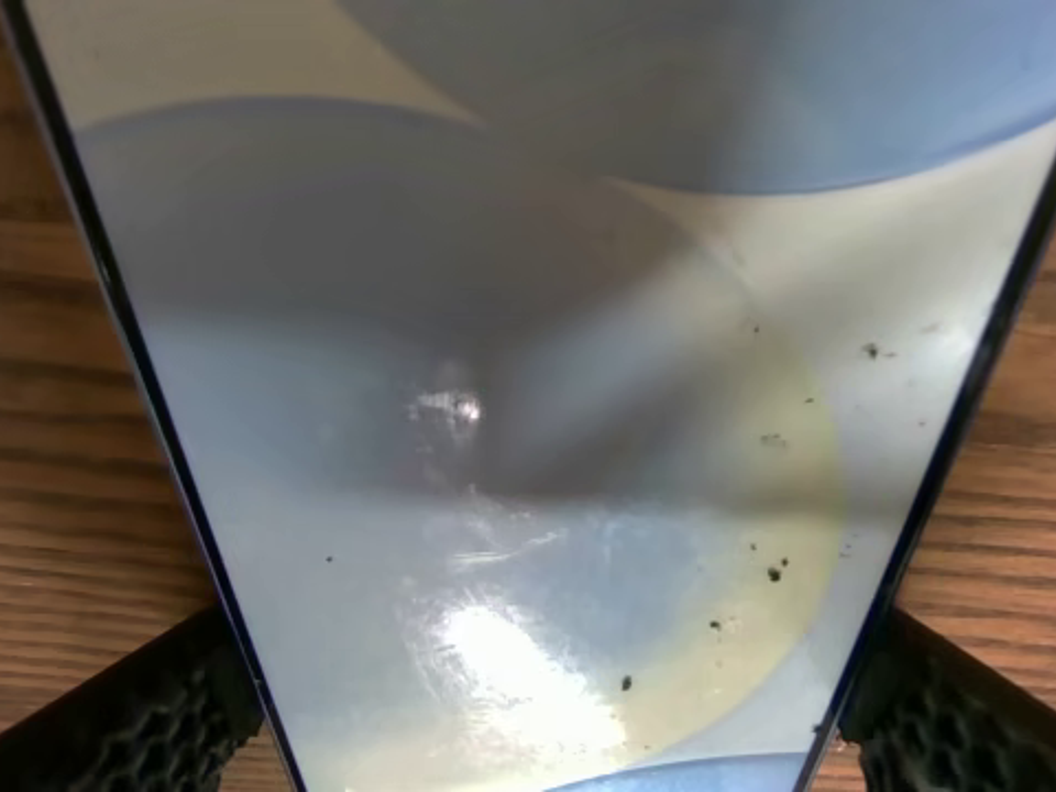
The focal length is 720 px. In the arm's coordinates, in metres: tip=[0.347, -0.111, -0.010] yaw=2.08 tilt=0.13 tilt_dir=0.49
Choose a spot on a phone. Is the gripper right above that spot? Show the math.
Phone: at (568, 262)
Spot straight below the gripper: (515, 650)
Offset right in the picture ~ 0.005 m
Offset up in the picture ~ 0.056 m
Picture right, in the arm's axes = (cos(yaw), sin(yaw)) = (cos(2.08), sin(2.08)) = (-0.487, 0.873)
Picture up, in the arm's axes = (-sin(yaw), cos(yaw)) = (-0.873, -0.487)
Move = offset right * picture right + offset up * picture up = 0.005 * (-0.487, 0.873) + 0.056 * (-0.873, -0.487) = (-0.051, -0.023) m
New position = tip + move = (0.347, -0.111) + (-0.051, -0.023) = (0.296, -0.134) m
Distance to move = sqrt((-0.051)**2 + (-0.023)**2) = 0.056 m
Lined up (within 0.02 m)? 0.056 >= 0.02, so no
